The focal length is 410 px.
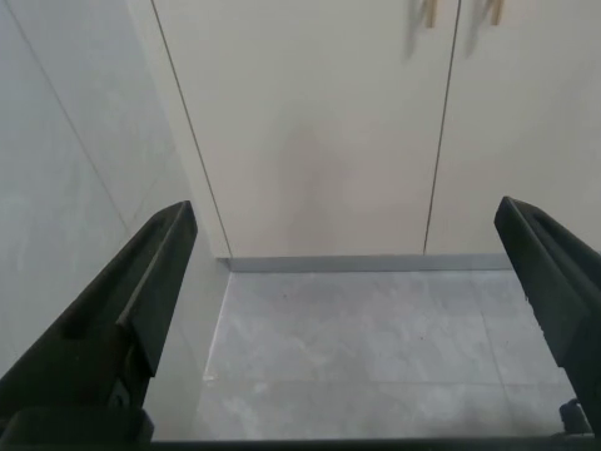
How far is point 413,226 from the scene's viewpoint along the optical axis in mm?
799

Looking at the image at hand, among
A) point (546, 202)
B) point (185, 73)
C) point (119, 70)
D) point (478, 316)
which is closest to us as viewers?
point (119, 70)

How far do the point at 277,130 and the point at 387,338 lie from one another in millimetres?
480

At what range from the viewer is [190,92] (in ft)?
2.107

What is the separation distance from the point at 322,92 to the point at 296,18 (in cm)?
11.2

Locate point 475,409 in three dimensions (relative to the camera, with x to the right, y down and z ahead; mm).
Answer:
(316, 332, 712)

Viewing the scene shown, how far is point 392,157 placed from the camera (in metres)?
0.696

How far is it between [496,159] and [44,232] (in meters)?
0.664

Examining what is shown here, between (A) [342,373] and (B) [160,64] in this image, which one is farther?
(A) [342,373]

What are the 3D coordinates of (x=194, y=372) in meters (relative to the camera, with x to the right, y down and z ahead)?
(-0.203, 0.283, 0.781)

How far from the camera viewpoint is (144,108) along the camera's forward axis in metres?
0.603

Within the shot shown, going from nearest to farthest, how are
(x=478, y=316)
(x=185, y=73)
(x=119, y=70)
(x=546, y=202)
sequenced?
(x=119, y=70) → (x=185, y=73) → (x=546, y=202) → (x=478, y=316)

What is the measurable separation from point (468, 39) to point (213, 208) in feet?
1.725

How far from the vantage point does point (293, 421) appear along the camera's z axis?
2.416 ft

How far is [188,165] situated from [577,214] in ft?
2.445

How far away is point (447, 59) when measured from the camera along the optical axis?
0.580 meters

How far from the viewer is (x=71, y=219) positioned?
1.438 ft

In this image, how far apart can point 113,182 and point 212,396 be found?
476 mm

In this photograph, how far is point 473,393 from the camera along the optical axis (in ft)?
2.403

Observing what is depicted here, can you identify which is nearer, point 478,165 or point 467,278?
point 478,165

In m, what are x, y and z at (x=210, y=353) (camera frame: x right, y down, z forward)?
(-0.188, 0.270, 0.857)

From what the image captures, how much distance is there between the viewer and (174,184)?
0.700m

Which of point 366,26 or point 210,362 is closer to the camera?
point 366,26
